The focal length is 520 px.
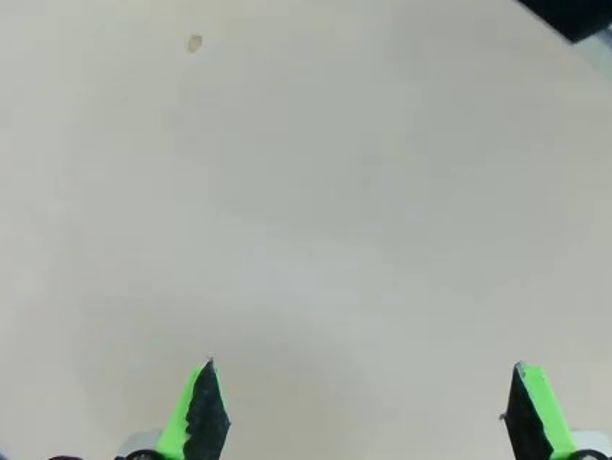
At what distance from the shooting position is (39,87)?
0.37 metres

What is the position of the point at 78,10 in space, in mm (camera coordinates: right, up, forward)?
(-195, 179, 384)

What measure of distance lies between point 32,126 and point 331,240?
9.91 inches

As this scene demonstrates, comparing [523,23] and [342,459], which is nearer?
[342,459]

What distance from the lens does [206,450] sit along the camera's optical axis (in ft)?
0.39

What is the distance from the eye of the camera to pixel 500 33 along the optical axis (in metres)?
0.45

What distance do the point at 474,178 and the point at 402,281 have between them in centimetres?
10.8

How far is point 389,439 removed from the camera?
37.5cm

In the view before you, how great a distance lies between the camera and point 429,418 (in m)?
0.38

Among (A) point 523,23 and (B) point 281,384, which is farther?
(A) point 523,23

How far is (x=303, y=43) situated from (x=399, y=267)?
19.7 cm

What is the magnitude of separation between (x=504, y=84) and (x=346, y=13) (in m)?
0.16

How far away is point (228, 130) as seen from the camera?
1.285ft

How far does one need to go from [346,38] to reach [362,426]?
311 millimetres

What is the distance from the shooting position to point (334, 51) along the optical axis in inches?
16.31

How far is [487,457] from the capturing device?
38.3cm

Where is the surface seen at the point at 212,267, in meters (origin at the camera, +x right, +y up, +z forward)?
(-0.068, -0.027, 0.375)

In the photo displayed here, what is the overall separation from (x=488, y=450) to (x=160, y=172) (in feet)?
1.11

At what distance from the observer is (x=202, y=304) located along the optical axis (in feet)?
1.21

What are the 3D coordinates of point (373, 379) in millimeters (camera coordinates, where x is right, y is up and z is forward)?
(49, -113, 380)
